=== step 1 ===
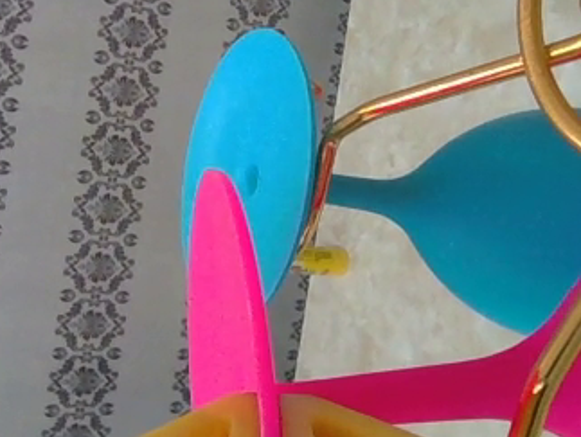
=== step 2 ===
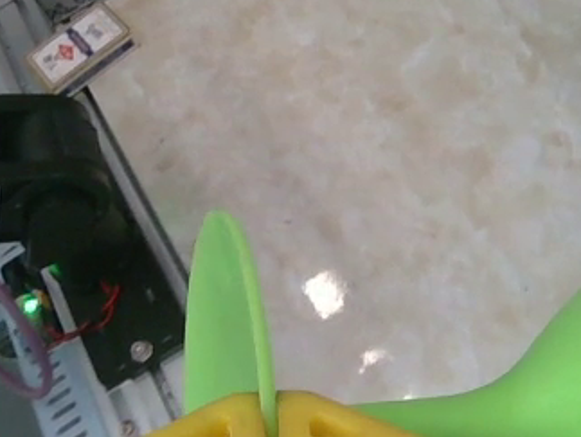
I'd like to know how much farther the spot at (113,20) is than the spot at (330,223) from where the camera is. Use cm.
11.2 cm

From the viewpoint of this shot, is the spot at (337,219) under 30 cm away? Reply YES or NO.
NO

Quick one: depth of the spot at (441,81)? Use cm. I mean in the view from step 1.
13.3 cm

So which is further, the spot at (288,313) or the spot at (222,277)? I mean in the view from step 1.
the spot at (288,313)

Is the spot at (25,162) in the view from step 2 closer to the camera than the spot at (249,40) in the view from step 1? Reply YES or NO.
NO

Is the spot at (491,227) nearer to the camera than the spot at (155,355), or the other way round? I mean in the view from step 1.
the spot at (491,227)

